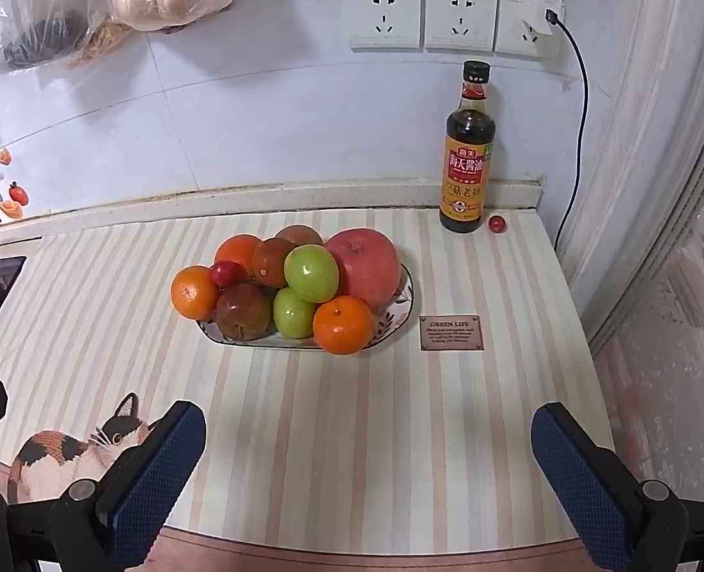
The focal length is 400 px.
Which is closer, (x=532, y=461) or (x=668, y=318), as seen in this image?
(x=532, y=461)

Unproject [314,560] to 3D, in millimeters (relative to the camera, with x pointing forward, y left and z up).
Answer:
(308, 37, -257)

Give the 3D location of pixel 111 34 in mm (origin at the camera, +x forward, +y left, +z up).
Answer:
(354, 303, 313)

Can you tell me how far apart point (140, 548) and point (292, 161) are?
56.0cm

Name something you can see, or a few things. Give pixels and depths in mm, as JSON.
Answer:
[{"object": "counter", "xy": [343, 433], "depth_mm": 392}, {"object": "big red apple", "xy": [366, 266], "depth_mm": 427}, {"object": "oval plate", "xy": [405, 305], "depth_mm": 461}, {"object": "soy sauce bottle", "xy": [466, 156], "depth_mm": 465}, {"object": "dark brown-red fruit", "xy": [242, 311], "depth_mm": 421}]

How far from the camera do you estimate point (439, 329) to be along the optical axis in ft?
1.53

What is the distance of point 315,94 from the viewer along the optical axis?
480mm

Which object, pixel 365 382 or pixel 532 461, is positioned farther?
pixel 365 382

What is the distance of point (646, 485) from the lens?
0.209 feet

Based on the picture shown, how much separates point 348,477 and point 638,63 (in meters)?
0.54

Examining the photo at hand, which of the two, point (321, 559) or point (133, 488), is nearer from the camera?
point (133, 488)

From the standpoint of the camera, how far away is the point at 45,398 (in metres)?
0.43

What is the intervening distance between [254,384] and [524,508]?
0.32m

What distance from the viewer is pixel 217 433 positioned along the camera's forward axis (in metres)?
0.40

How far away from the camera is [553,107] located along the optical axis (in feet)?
1.52

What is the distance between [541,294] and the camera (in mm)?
484

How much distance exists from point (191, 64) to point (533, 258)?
1.785 ft

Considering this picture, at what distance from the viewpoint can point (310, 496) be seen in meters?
0.35
